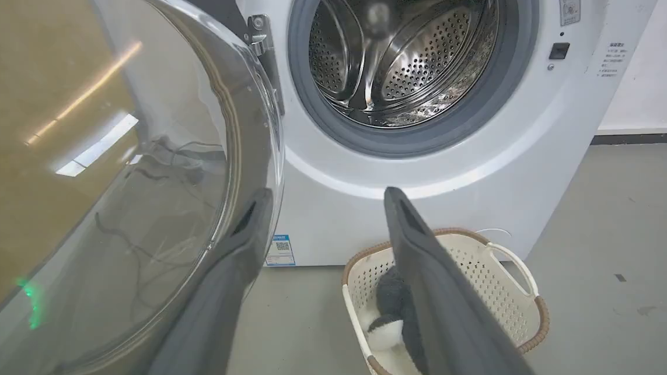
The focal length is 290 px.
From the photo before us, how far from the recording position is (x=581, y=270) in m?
0.636

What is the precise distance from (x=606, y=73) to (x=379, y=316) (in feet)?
1.732

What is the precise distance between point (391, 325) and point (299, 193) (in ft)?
0.932

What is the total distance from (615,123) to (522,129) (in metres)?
0.844

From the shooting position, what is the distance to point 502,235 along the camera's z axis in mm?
581

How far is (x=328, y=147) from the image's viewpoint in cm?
48.2

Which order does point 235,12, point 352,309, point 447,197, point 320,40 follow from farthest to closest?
point 320,40, point 447,197, point 352,309, point 235,12

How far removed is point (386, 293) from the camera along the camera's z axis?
0.541m

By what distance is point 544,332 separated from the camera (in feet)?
1.301

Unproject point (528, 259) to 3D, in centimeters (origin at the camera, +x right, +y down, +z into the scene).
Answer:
(46.2, 17.1, 66.8)

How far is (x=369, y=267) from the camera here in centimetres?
55.6

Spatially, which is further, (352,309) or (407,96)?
(407,96)

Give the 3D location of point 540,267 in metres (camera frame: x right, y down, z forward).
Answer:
(0.478, 0.187, 0.649)

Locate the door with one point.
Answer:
[98, 181]

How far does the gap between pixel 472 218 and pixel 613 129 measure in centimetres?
85.9

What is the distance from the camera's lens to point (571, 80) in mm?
390

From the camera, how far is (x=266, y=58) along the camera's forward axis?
1.247 feet
